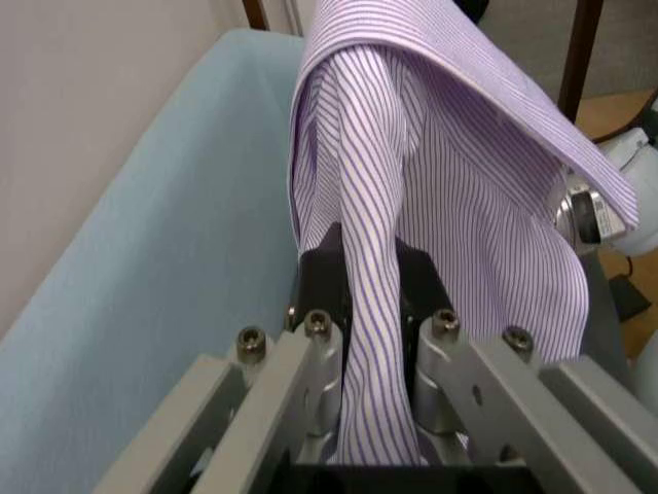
1. The point at [311, 290] or the point at [156, 195], which one's closer? Use a full sentence.
Checking the point at [156, 195] against the point at [311, 290], the one with less depth is the point at [311, 290].
2. The point at [626, 79] or the point at [85, 342], which one's closer? Use a full sentence.
Checking the point at [85, 342] against the point at [626, 79], the one with less depth is the point at [85, 342].
3. The point at [351, 111] or the point at [86, 135], which one's closer? Use a full sentence.
Checking the point at [86, 135] against the point at [351, 111], the one with less depth is the point at [351, 111].
4. How far back from the lens is the point at [145, 282]? Use a full sentence.
The point at [145, 282] has a depth from the camera of 46.4 cm.
5. Calculate the distance from the point at [86, 135] to the point at [351, 111]. Use a full sentence.
A string stretched from the point at [86, 135] to the point at [351, 111] would measure 52.8 cm.
